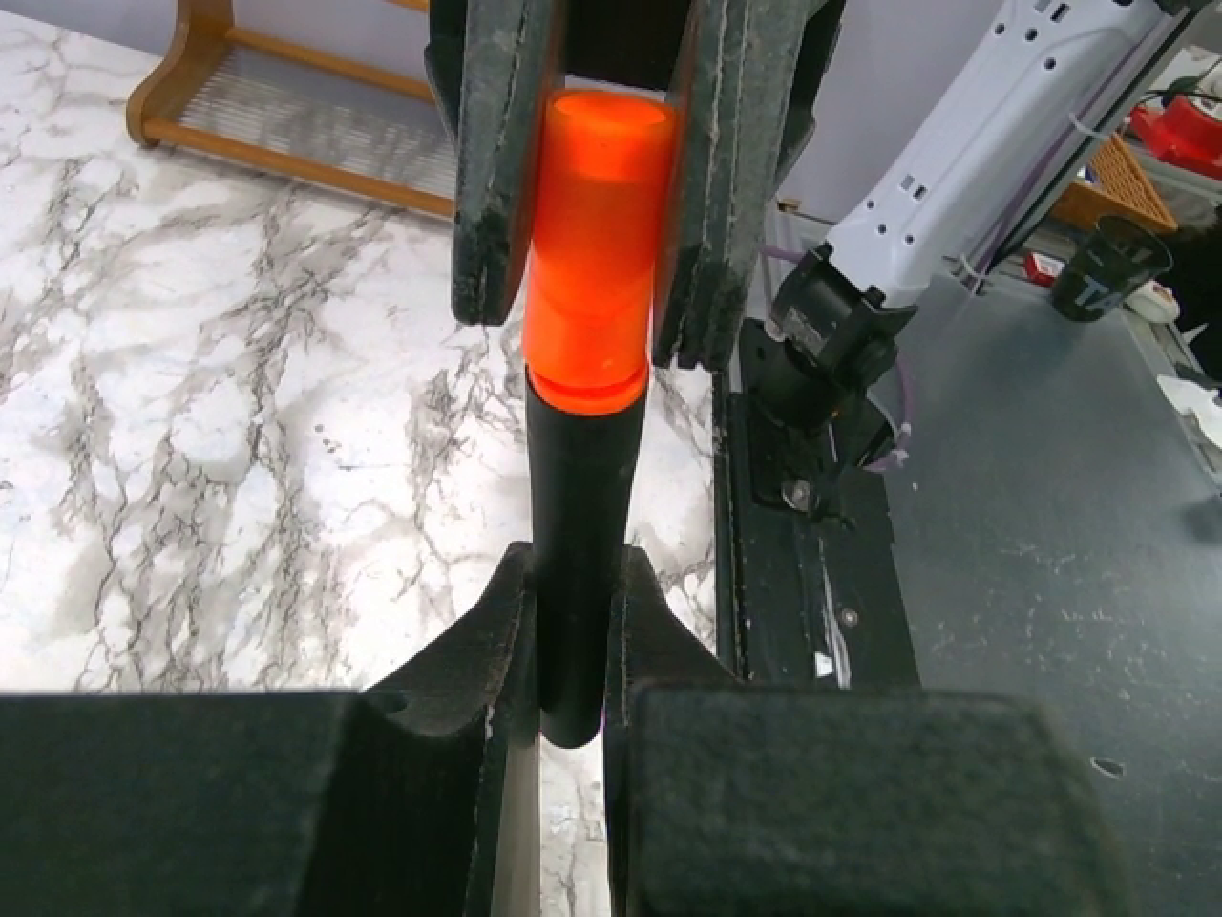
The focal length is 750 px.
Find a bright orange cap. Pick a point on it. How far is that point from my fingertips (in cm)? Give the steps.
Where the fingertips would meet: at (583, 562), depth ~ 14.9 cm
Bright orange cap: at (604, 157), depth ~ 7.6 cm
Forward = object depth - fingertip depth = 7.6 - 14.9 = -7.3 cm
Right of the fingertips ~ 0.5 cm
Down from the fingertips ~ -5.0 cm
Straight-line distance = sqrt(forward**2 + right**2 + down**2) = sqrt((-7.3)**2 + 0.5**2 + (-5.0)**2) = 8.9 cm
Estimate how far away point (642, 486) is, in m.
0.53
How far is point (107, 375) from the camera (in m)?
0.46
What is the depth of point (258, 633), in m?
0.40
